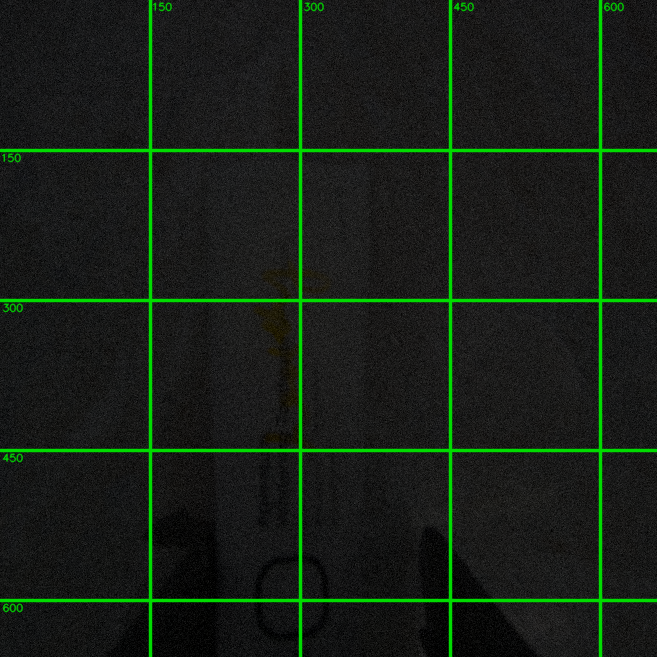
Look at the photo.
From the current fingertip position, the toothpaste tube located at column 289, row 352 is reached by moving 0 in left, 2 in up and 1 in forward.
